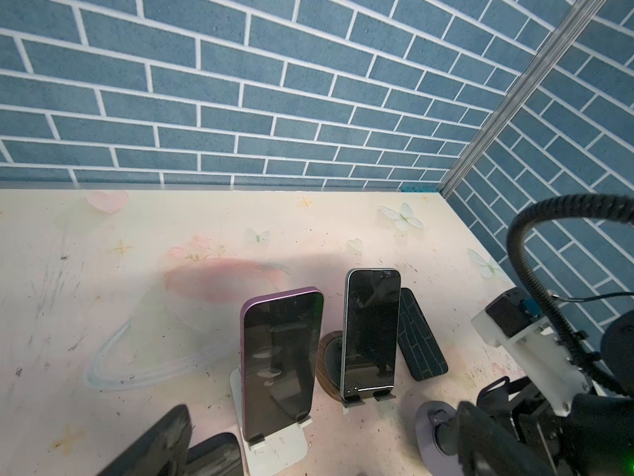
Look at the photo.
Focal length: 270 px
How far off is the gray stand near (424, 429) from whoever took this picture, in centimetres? 31.1
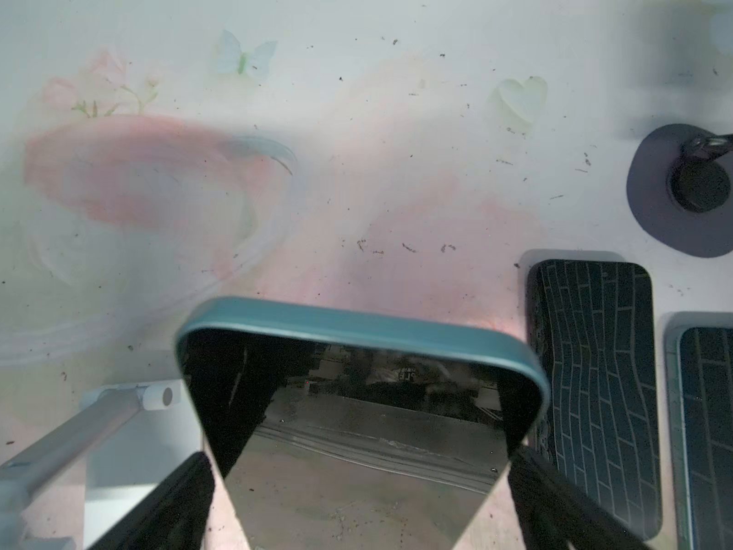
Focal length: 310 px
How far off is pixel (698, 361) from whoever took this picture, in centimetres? 19.3
